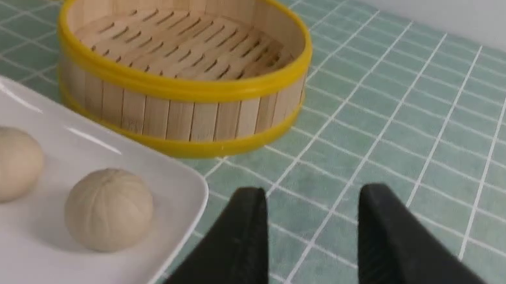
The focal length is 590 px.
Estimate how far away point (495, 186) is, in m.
0.512
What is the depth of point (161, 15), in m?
0.619
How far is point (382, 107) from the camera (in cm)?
59.5
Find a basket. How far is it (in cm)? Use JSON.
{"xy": [186, 48], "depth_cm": 56.9}
